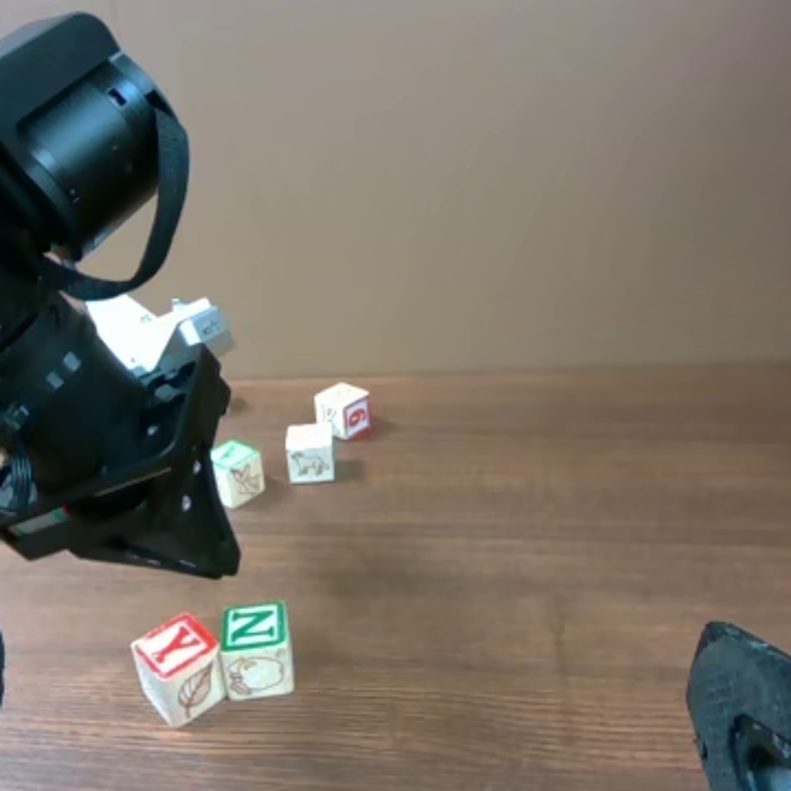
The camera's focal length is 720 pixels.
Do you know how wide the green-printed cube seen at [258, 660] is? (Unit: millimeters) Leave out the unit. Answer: 31
